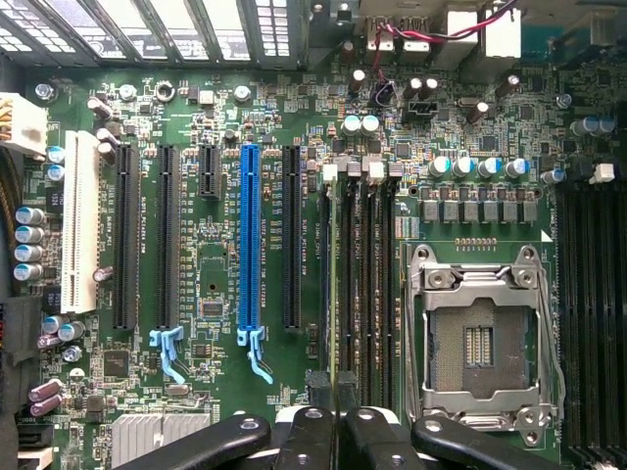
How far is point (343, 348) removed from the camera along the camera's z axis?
19.6 centimetres

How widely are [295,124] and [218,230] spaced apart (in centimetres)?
6.8

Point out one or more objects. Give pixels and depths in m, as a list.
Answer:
- processor socket (481,338): 0.199 m

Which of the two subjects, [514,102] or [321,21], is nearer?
[321,21]

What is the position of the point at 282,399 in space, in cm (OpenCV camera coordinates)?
(-1.5, 8.2, 19.6)

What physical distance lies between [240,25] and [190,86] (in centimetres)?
5.0

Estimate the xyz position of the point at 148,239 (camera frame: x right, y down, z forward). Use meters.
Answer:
(-0.084, 0.000, 0.197)

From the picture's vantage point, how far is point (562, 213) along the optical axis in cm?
20.5

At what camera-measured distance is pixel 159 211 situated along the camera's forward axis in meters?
0.19

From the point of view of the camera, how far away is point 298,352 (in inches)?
7.77

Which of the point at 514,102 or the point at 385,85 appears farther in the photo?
the point at 514,102

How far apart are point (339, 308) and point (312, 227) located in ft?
0.14

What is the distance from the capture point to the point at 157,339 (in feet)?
0.59

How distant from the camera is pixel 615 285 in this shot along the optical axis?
0.20m

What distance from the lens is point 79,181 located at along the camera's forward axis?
0.18 m

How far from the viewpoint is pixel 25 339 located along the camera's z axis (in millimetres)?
179

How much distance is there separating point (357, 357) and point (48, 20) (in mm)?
207
